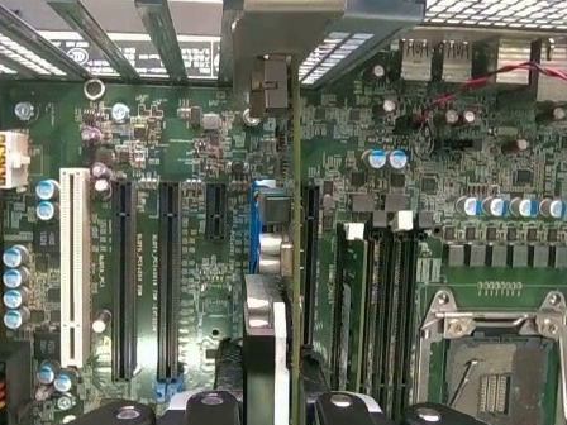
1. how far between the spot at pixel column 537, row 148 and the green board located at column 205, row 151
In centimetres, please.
approximately 16cm
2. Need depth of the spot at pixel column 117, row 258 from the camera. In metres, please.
approximately 0.22m
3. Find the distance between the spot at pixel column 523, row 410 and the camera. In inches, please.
approximately 10in
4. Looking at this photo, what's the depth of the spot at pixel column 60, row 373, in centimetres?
approximately 22cm
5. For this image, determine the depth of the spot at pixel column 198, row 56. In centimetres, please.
approximately 17cm
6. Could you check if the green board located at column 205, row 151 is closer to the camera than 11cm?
no
